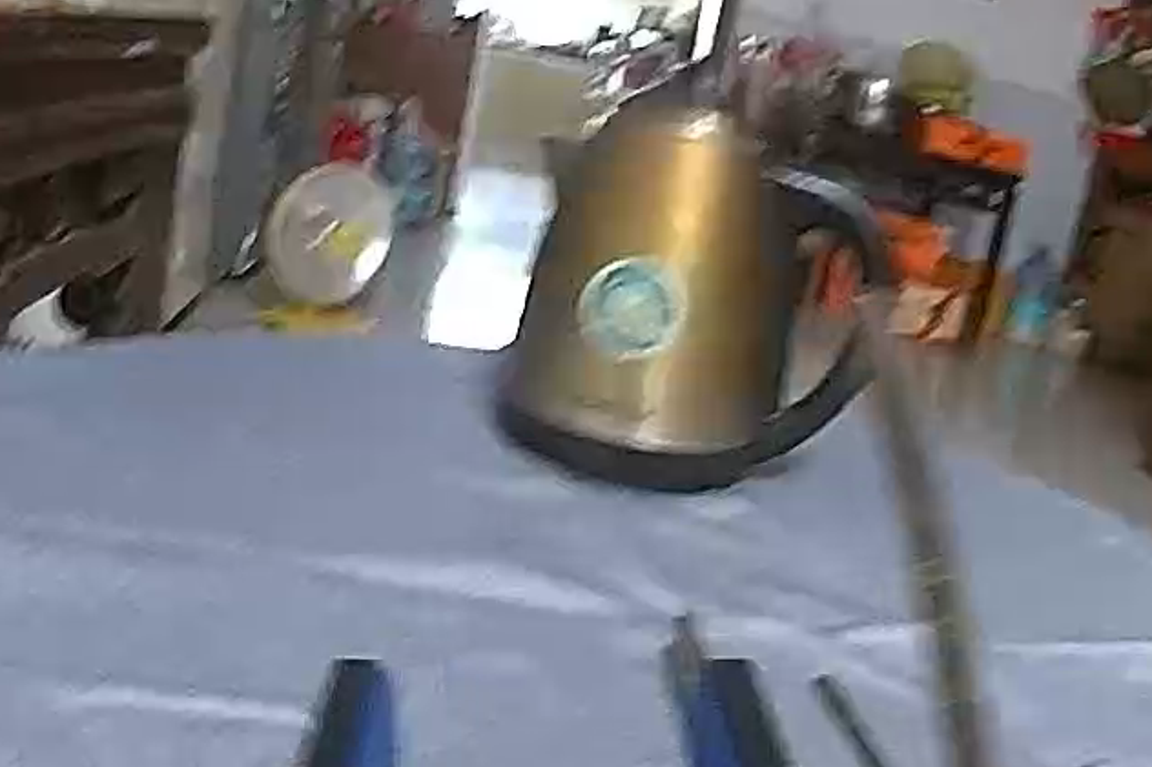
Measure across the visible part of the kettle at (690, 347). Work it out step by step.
Physical size ≈ 20.5 cm
Endpoints: (651, 486), (750, 137)
Size in the image = √((750 - 651)² + (486 - 137)²) = 363 px
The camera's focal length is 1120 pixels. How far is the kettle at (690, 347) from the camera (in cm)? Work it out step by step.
Distance = focal length · physical size / size in the image = 1120 · 20.5 / 363 = 63.3 cm
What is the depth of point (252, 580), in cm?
46.2
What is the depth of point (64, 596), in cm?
41.7
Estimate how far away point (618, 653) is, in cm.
46.6
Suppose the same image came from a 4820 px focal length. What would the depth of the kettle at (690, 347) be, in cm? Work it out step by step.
Distance = focal length · physical size / size in the image = 4820 · 20.5 / 363 = 272.2 cm
